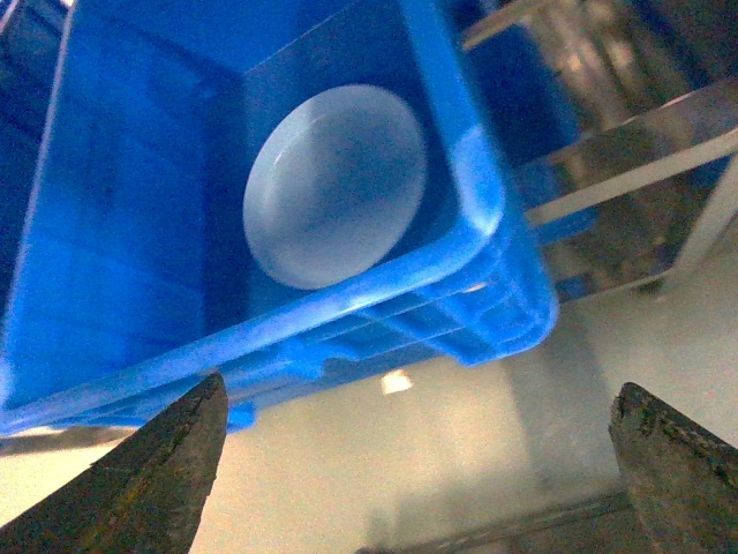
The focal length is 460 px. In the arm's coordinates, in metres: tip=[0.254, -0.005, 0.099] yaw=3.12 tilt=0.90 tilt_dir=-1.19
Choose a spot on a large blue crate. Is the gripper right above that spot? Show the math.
Large blue crate: pixel (140, 291)
Going straight down, the gripper lands at: (544, 412)
Error right in the image ≈ -0.314 m
Error up in the image ≈ 0.095 m
Image right, in the arm's axes = (cos(yaw), sin(yaw)) = (cos(3.12), sin(3.12)) = (-1.000, 0.022)
Image up, in the arm's axes = (-sin(yaw), cos(yaw)) = (-0.022, -1.000)
Move = error right * image right + error up * image up = -0.314 * (-1.000, 0.022) + 0.095 * (-0.022, -1.000) = (0.312, -0.102) m
Target = tip + move = (0.254, -0.005) + (0.312, -0.102) = (0.566, -0.107) m
Length of the move = sqrt(0.312^2 + (-0.102)^2) = 0.328 m
Lined up (within 0.02 m)? 0.328 >= 0.02, so no
